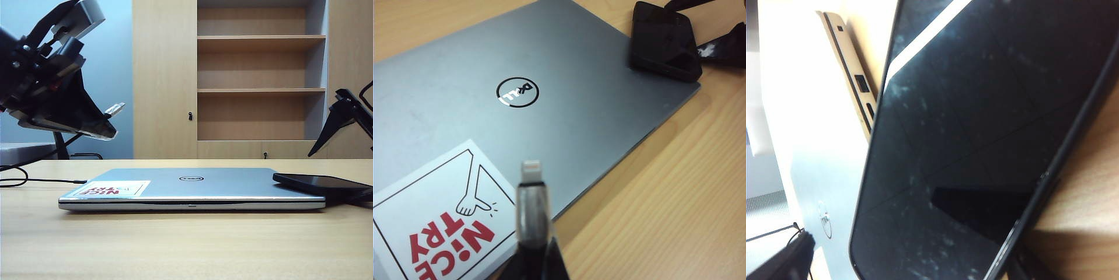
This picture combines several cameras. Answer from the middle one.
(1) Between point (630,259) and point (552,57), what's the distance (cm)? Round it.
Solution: around 21 cm
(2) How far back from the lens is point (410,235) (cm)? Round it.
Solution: around 17 cm
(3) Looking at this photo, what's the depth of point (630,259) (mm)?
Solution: around 197 mm
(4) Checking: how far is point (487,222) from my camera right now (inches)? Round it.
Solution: around 7 in
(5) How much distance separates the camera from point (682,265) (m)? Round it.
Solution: around 0.20 m
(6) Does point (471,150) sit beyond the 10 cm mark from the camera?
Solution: yes
